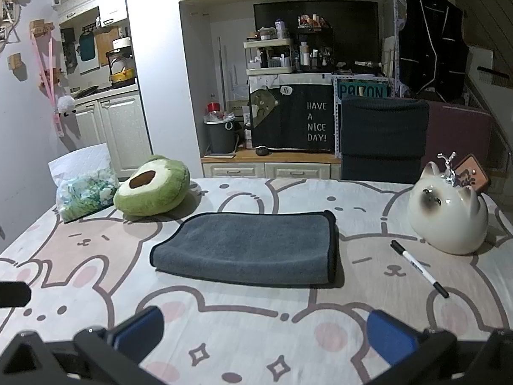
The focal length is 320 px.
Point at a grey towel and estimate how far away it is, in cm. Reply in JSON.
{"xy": [232, 247], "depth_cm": 53.3}
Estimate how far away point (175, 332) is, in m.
0.405
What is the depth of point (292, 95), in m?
2.054
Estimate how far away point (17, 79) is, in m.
0.789
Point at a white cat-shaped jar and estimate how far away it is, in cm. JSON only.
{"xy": [448, 215], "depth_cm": 46.0}
